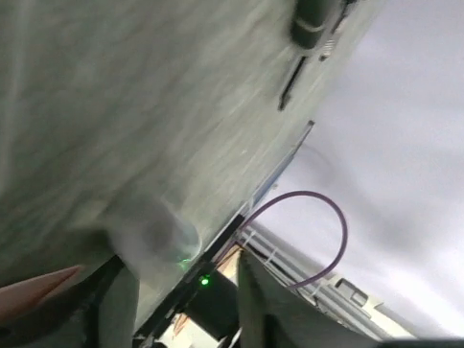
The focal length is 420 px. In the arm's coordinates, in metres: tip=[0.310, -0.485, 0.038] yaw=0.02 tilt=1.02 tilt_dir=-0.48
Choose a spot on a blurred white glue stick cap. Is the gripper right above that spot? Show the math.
Blurred white glue stick cap: pixel (160, 234)
Where the gripper would land: (144, 225)
Error right in the image ≈ -0.001 m
Error up in the image ≈ 0.016 m, ignoring height (the point only appears below the landing spot because of the viewpoint)
Image right, in the arm's axes = (cos(yaw), sin(yaw)) = (cos(0.02), sin(0.02)) = (1.000, 0.020)
Image up, in the arm's axes = (-sin(yaw), cos(yaw)) = (-0.020, 1.000)
Move = error right * image right + error up * image up = -0.001 * (1.000, 0.020) + 0.016 * (-0.020, 1.000) = (-0.001, 0.016) m
Goal = tip + move = (0.310, -0.485) + (-0.001, 0.016) = (0.309, -0.469) m
Distance to move = sqrt((-0.001)^2 + 0.016^2) = 0.016 m
Lined up (within 0.02 m)? 0.016 < 0.02, so yes
